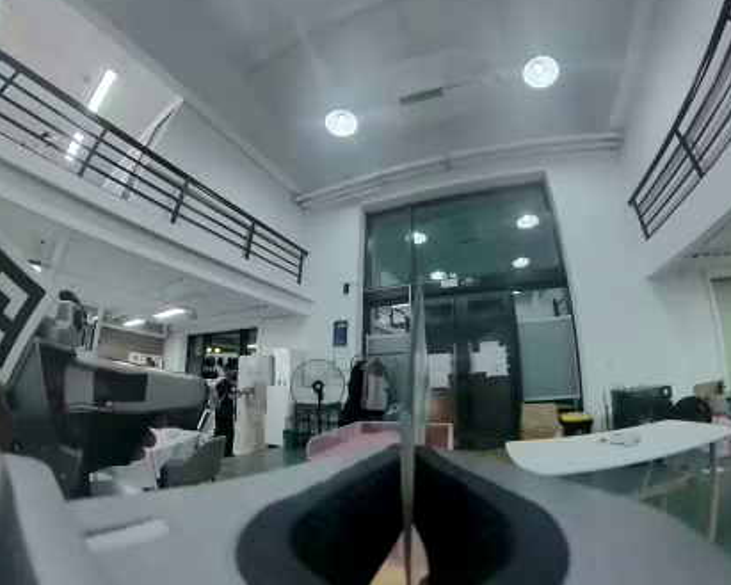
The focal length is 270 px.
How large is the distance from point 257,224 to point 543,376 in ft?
16.960

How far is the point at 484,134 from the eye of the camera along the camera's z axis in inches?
156.15

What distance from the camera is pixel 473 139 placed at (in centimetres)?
411.2

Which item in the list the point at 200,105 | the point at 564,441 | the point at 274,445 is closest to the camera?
the point at 564,441

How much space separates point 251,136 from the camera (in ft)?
14.138

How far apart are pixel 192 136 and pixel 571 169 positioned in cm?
605.6

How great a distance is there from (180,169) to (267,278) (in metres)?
2.027

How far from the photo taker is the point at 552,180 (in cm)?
369.9

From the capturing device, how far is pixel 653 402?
180.6 centimetres

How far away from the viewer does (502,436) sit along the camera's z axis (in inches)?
127.87

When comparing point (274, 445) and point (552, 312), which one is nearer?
point (552, 312)

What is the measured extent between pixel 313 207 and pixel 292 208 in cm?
51.5

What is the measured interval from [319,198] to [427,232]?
7.714 feet

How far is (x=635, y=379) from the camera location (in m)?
2.396

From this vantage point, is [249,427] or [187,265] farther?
[249,427]

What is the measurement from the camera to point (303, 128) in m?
4.210

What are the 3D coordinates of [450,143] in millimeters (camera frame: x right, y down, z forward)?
(1410, -2657, 4247)

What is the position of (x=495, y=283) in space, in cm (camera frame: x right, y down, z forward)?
(205.8, -16.6, 394.8)

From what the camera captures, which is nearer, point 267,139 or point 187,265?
point 187,265

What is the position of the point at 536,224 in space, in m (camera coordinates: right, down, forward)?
(2.874, -1.221, 3.962)

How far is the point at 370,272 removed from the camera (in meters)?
5.179

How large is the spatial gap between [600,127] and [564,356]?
13.305 feet

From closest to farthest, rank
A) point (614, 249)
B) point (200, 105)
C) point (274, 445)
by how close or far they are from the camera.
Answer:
point (614, 249)
point (200, 105)
point (274, 445)
